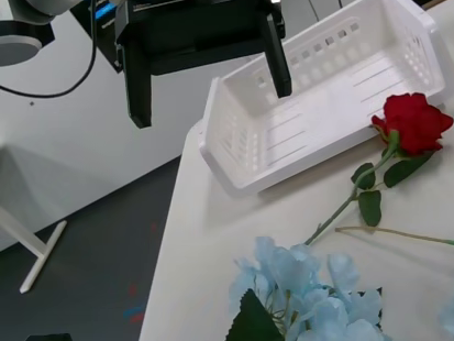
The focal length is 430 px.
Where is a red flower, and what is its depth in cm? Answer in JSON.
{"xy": [418, 127], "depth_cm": 51.4}
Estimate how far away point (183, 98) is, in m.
2.70
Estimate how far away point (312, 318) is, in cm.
34.8
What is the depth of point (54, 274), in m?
2.60
